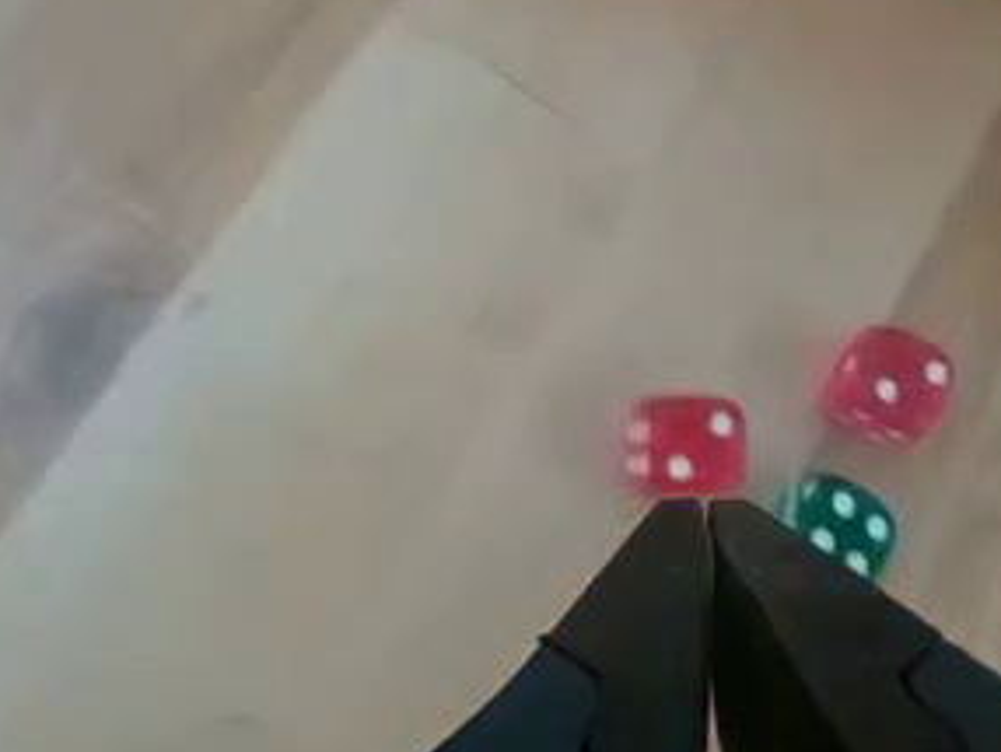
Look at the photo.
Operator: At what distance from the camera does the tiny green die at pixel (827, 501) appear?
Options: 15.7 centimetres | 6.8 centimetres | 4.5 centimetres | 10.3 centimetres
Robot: 15.7 centimetres
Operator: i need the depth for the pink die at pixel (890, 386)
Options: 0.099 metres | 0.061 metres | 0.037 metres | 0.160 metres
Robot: 0.160 metres
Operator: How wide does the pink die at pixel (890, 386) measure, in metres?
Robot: 0.016 metres
